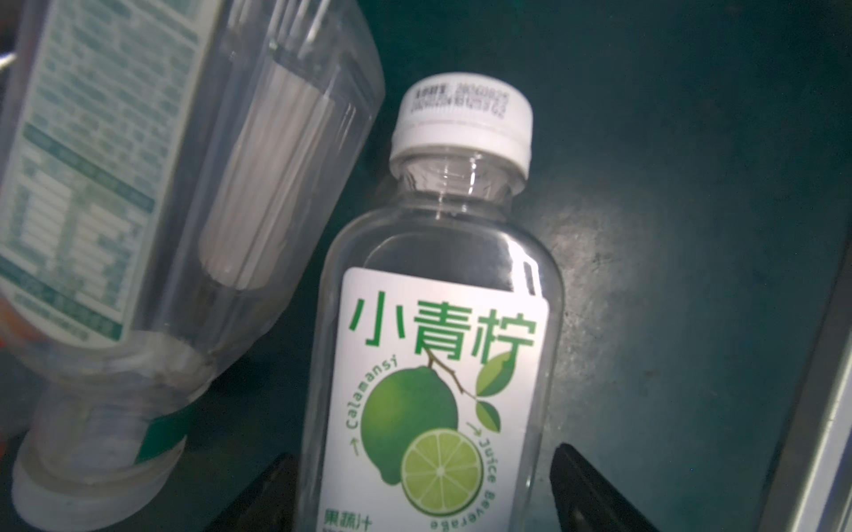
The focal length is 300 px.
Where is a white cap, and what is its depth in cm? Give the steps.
Pixel: (459, 109)
Edge pixels: (399, 111), (532, 130)
Span in pixels = √((532 - 399)² + (130 - 111)²) = 134 px
Real span ≈ 3.6 cm
Depth = focal length · real span / span in pixels = 300 · 3.6 / 134 = 8.1 cm
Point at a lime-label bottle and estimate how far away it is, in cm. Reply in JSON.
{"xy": [436, 338], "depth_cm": 7.1}
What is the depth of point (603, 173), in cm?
11.2
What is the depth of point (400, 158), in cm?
8.1
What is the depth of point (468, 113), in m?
0.073
